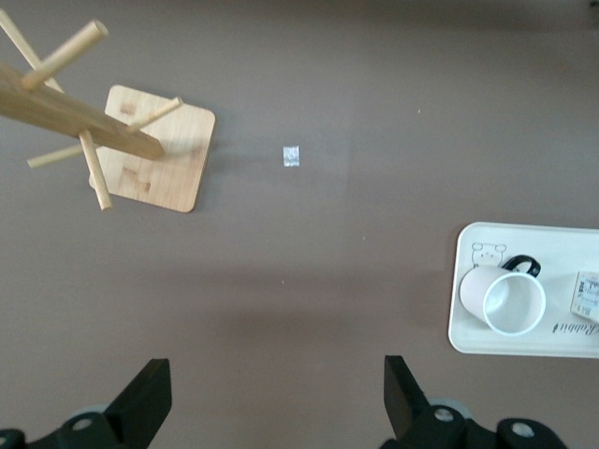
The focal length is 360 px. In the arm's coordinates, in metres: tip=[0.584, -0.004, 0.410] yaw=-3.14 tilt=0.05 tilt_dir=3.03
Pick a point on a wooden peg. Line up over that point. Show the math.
Wooden peg: at (94, 32)
Going straight down, the gripper lands at: (284, 243)
Error right in the picture ≈ -0.114 m
Error up in the picture ≈ 0.183 m
Picture right, in the arm's axes = (cos(yaw), sin(yaw)) = (cos(-3.14), sin(-3.14)) = (-1.000, -0.002)
Picture up, in the arm's axes = (-sin(yaw), cos(yaw)) = (0.002, -1.000)
Move = error right × picture right + error up × picture up = -0.114 × (-1.000, -0.002) + 0.183 × (0.002, -1.000) = (0.114, -0.183) m
Target = tip + move = (0.584, -0.004) + (0.114, -0.183) = (0.698, -0.187) m
Distance to move = √(0.114² + (-0.183)²) = 0.216 m
Lined up before moving (within 0.02 m)? 0.216 ≥ 0.02, so no
